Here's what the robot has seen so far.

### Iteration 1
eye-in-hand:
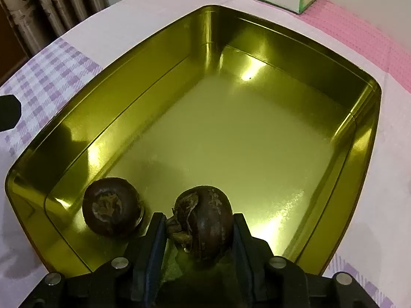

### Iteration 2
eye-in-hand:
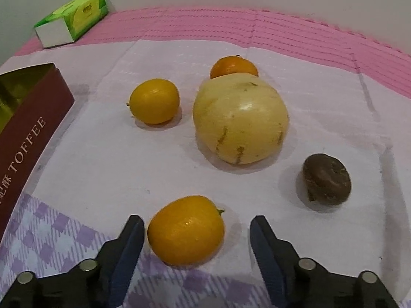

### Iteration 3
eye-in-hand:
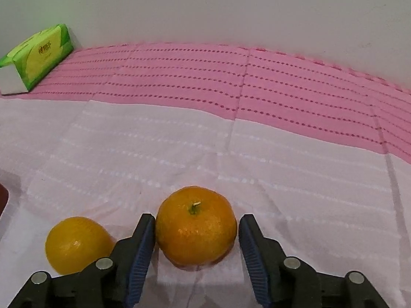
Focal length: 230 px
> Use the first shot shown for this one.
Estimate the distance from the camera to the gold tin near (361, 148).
around 121 millimetres
